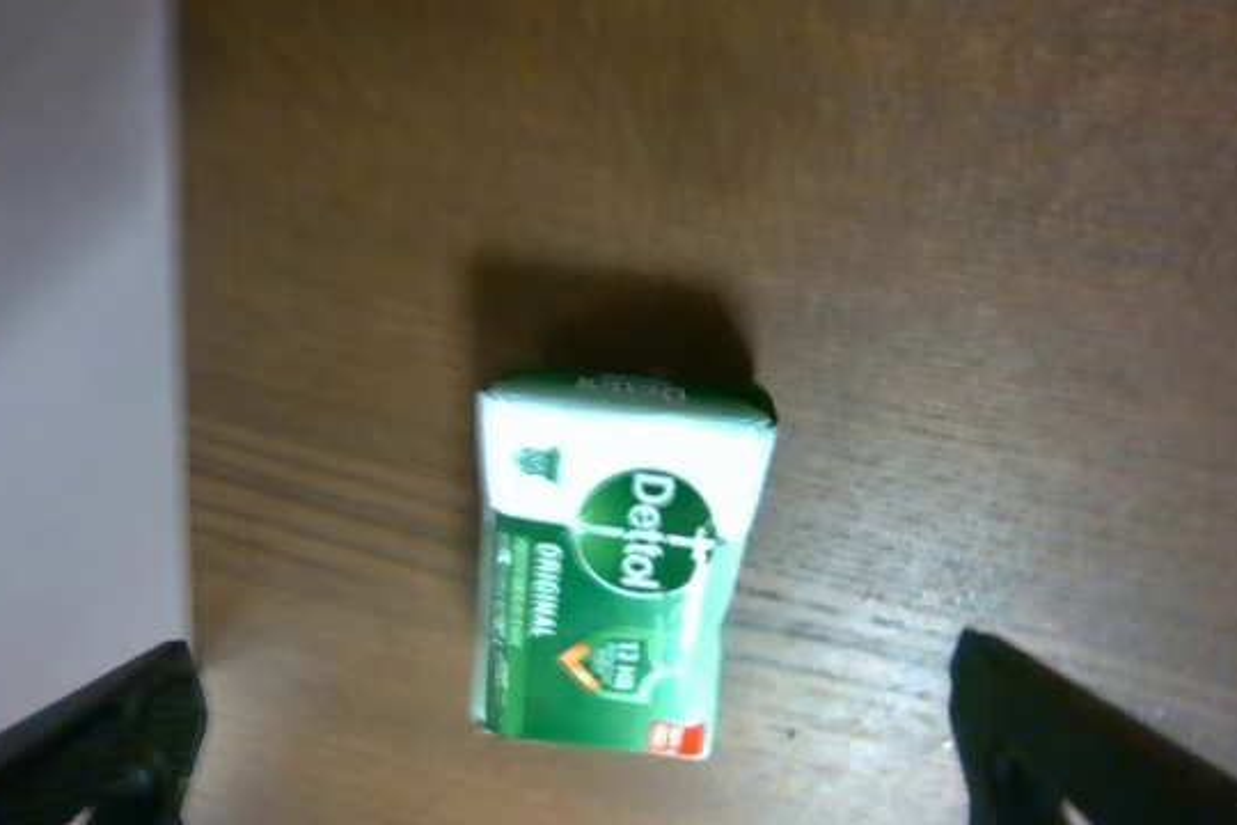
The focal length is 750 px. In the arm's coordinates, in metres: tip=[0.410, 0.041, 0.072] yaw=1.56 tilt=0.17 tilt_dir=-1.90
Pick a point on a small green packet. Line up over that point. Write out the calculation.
Small green packet: at (626, 459)
Where the gripper would land: (595, 491)
Gap right in the picture ~ 0.006 m
Gap up in the picture ~ 0.007 m
Picture right, in the arm's axes = (cos(yaw), sin(yaw)) = (cos(1.56), sin(1.56)) = (0.011, 1.000)
Picture up, in the arm's axes = (-sin(yaw), cos(yaw)) = (-1.000, 0.011)
Move = gap right * picture right + gap up * picture up = 0.006 * (0.011, 1.000) + 0.007 * (-1.000, 0.011) = (-0.007, 0.006) m
Target = tip + move = (0.410, 0.041) + (-0.007, 0.006) = (0.403, 0.047) m
Distance to move = sqrt((-0.007)**2 + 0.006**2) = 0.009 m
Lined up already (within 0.02 m)? 0.009 < 0.02, so yes
